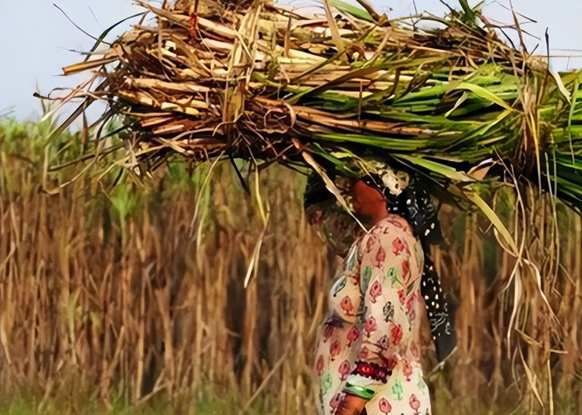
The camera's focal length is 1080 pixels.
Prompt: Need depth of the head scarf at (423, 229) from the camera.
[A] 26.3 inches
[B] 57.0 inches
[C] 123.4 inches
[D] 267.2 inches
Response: [C]

